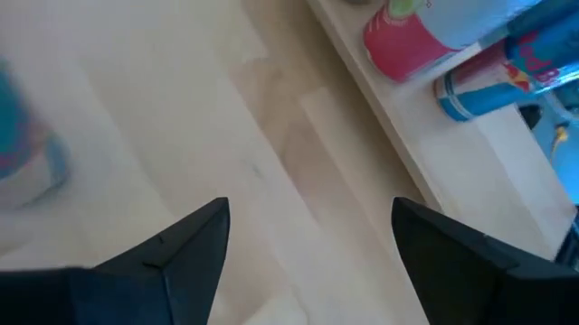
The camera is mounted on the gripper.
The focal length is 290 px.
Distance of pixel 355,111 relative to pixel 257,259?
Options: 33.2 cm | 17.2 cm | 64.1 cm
17.2 cm
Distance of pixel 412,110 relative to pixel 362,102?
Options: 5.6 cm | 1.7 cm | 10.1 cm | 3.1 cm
5.6 cm
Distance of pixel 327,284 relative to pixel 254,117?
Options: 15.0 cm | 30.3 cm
15.0 cm
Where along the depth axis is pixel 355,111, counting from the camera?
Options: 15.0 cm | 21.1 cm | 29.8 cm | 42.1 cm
29.8 cm
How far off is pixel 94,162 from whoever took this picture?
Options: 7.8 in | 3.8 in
7.8 in
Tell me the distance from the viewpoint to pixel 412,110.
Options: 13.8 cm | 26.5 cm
26.5 cm
